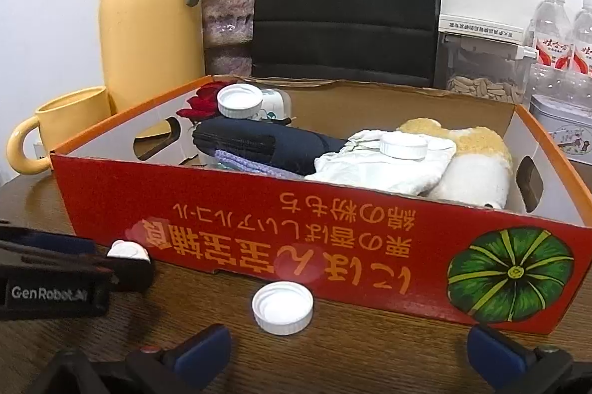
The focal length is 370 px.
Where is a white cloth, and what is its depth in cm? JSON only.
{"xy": [358, 164], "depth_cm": 21.5}
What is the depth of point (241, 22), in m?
0.462
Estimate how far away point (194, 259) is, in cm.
20.1
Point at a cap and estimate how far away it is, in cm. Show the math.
Pixel: (283, 304)
Endpoints: (252, 308), (312, 308)
Apparent size = 312 − 252 = 60 px
Real size ≈ 3.0 cm
Distance from the camera = focal length × real size / apparent size = 370 × 3.0 / 60 = 18.5 cm
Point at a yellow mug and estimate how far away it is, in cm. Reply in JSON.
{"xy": [67, 115], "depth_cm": 29.9}
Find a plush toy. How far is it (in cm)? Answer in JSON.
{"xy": [477, 176], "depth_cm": 22.6}
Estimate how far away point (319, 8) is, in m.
0.425
